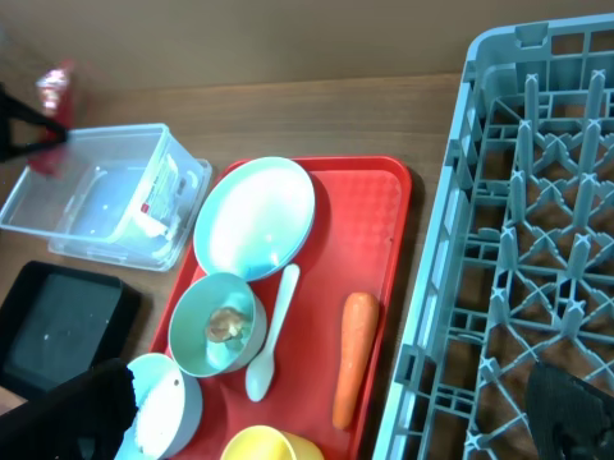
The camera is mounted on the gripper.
**camera to the point at (102, 286) distance pls
[inches]**
Roughly 25.6 inches

**I'd like the distance from the camera to the point at (262, 288). [inches]**
Roughly 20.2 inches

**How far is the point at (508, 38) from me, looking through this camera? [inches]**
Roughly 15.6 inches

**The point at (255, 340) is how far from the camera? [inches]**
Roughly 18.1 inches

**How far into the scene is the point at (166, 367), counting from the camera? [inches]**
Roughly 19.6 inches

**distance from the point at (155, 432) to the point at (508, 38)? [inches]**
Roughly 22.5 inches

